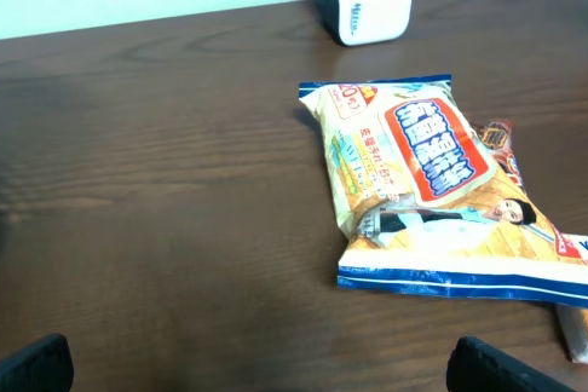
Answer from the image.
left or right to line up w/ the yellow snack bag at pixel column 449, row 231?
right
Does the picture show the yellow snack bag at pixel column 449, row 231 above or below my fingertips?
above
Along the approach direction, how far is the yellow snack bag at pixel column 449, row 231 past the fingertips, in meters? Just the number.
0.114
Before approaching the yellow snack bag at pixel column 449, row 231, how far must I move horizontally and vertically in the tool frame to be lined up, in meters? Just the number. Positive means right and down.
(0.103, 0.026)
